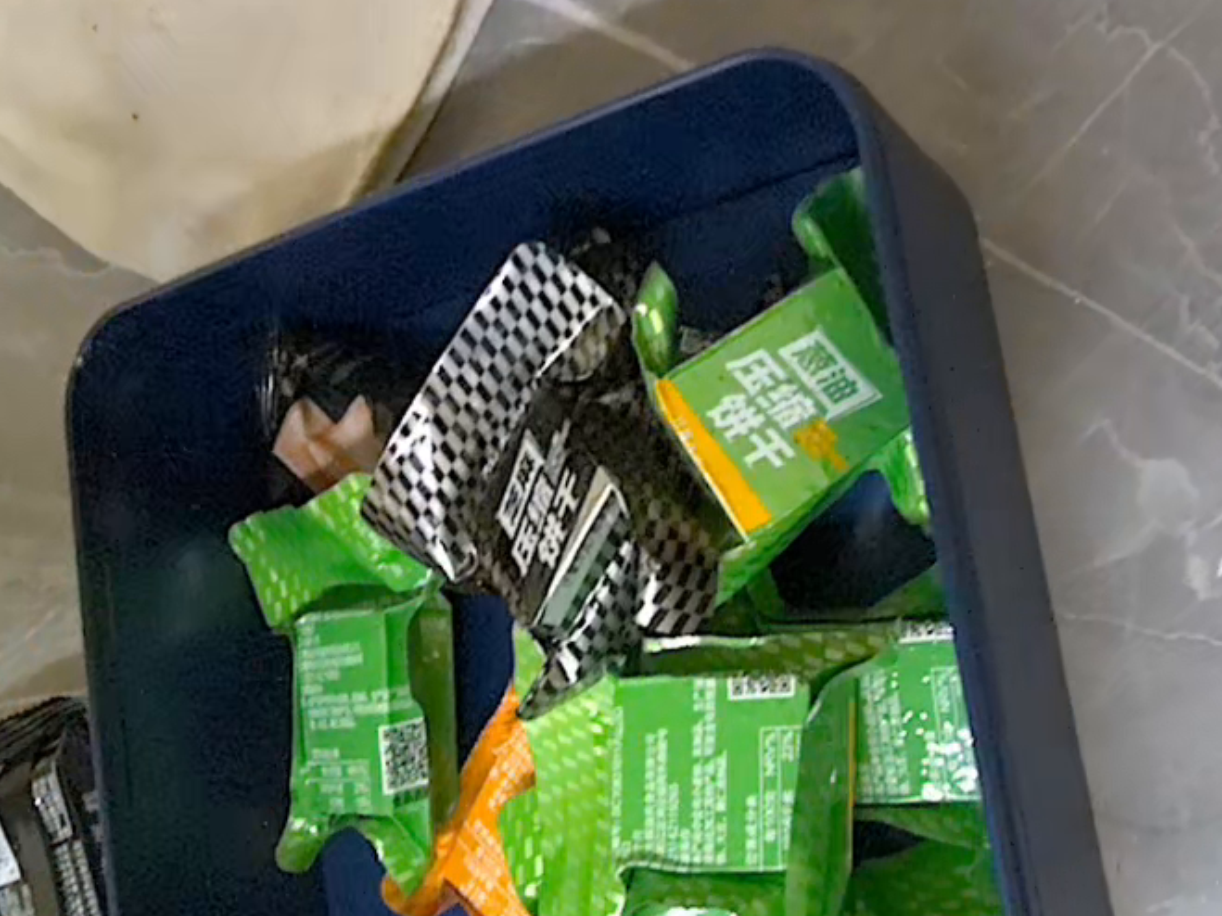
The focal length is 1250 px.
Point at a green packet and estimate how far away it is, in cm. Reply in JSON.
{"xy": [356, 607], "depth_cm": 28.8}
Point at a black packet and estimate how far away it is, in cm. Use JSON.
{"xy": [12, 777], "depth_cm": 32.6}
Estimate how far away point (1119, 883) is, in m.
0.240
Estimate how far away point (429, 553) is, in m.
0.262
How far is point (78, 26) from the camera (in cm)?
34.5
